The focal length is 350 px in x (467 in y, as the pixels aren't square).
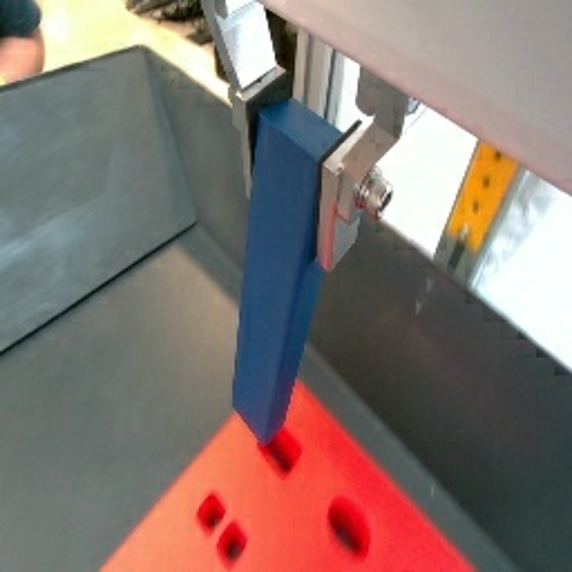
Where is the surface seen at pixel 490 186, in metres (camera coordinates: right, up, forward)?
(0.179, 0.063, 0.294)

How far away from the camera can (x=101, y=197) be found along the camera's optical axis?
0.458 metres

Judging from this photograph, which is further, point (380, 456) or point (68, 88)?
point (68, 88)

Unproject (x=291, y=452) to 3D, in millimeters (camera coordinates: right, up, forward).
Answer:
(11, -116, 322)

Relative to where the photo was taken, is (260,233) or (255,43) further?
(260,233)

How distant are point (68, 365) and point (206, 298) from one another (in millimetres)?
167

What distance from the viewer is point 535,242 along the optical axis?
327 millimetres

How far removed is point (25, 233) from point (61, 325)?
0.299 ft

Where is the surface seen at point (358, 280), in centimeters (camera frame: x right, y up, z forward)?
(8.2, 0.4, 36.3)

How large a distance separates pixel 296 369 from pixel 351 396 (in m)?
0.228

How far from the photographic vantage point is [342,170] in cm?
10.9

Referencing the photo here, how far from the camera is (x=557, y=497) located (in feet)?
0.919

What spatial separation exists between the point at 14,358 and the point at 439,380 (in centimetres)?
45.6

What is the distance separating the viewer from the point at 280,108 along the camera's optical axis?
13.0 centimetres

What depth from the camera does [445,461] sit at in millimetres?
339

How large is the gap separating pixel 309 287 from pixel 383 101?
66 millimetres

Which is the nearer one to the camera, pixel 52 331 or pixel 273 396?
pixel 273 396

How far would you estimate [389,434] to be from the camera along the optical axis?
37.4cm

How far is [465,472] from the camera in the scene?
0.328m

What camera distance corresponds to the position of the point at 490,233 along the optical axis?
12.82 inches

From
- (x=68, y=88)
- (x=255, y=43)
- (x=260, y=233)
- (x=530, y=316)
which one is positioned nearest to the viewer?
(x=255, y=43)

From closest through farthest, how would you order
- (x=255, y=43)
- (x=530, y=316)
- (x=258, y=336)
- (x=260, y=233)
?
(x=255, y=43) → (x=260, y=233) → (x=258, y=336) → (x=530, y=316)

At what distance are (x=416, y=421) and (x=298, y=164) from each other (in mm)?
298
